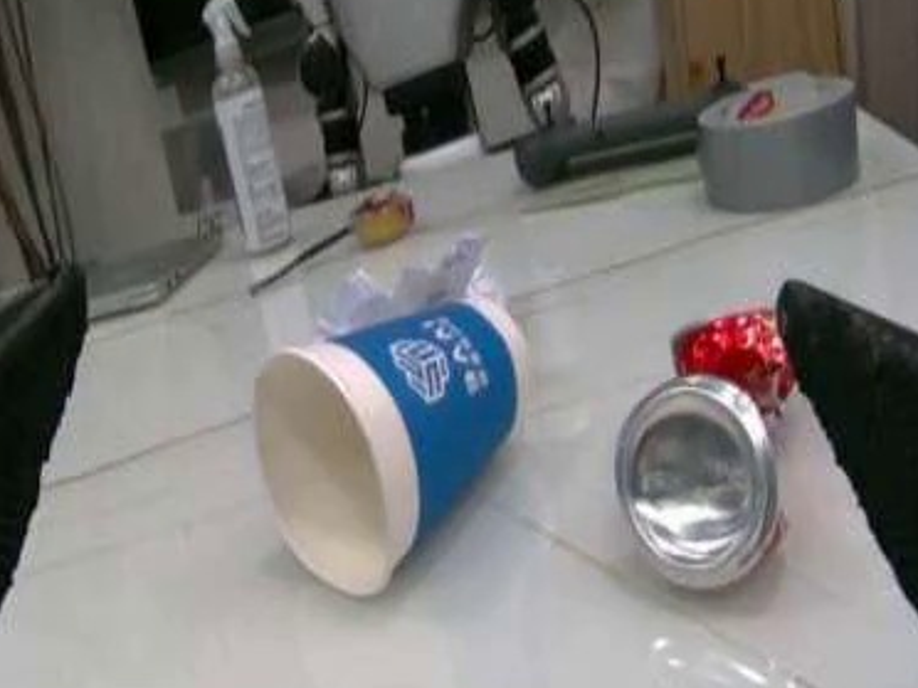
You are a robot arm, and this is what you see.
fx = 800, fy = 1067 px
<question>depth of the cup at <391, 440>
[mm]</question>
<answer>317 millimetres</answer>
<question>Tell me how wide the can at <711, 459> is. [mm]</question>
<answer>53 millimetres</answer>
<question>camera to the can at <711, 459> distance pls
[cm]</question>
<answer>28 centimetres</answer>
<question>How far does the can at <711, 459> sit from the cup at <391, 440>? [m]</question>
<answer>0.12 metres</answer>
